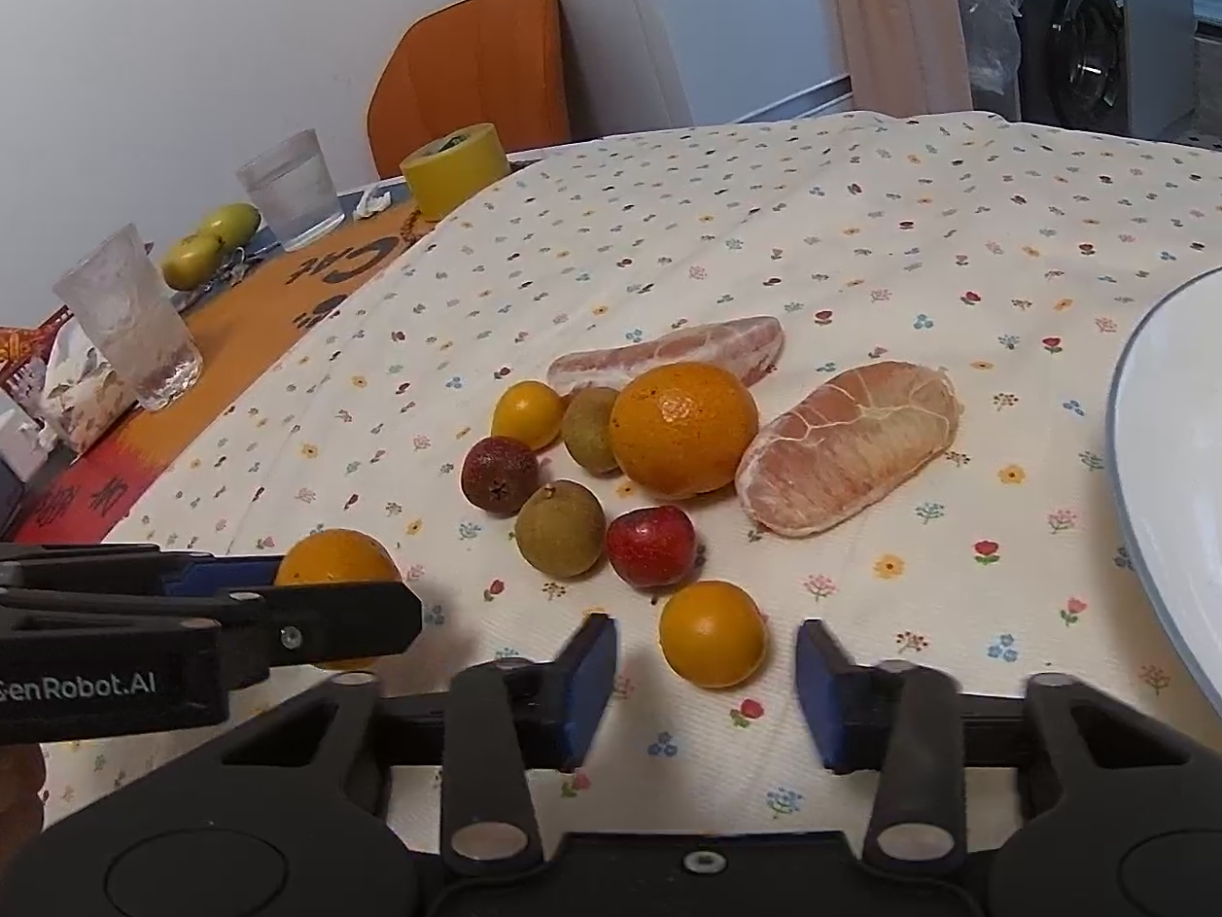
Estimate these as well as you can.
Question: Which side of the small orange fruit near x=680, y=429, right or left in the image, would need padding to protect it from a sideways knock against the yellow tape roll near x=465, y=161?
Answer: Left

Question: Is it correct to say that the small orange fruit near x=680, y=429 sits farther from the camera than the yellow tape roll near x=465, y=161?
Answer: No

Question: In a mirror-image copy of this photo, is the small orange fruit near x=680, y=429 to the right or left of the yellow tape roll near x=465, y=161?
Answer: Left

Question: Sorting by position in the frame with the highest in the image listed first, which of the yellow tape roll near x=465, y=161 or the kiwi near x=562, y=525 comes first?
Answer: The yellow tape roll

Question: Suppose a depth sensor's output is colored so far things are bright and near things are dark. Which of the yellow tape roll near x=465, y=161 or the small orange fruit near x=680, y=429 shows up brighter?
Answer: The yellow tape roll

